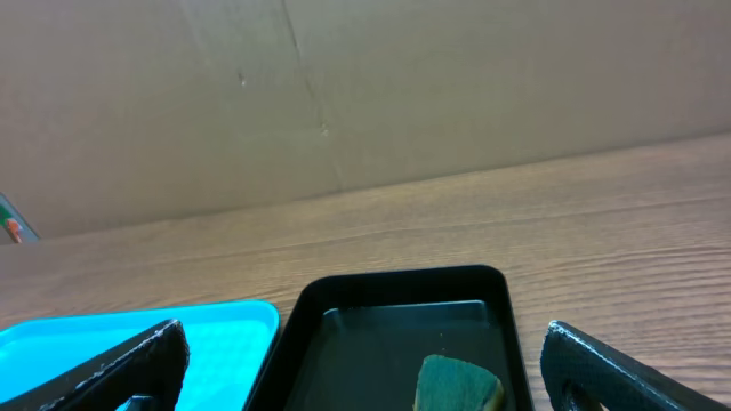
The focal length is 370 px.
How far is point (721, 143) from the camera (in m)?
0.495
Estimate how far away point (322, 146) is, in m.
0.616
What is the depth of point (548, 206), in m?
0.461
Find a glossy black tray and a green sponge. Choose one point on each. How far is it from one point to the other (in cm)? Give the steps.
Glossy black tray: at (371, 320), depth ≈ 35.6 cm
Green sponge: at (458, 387), depth ≈ 24.4 cm
Offset across the image ≈ 5.5 cm
Depth offset = 35.6 - 24.4 = 11.2 cm
Distance = sqrt(offset across the image^2 + depth offset^2) = sqrt(5.5^2 + 11.2^2) = 12.5 cm
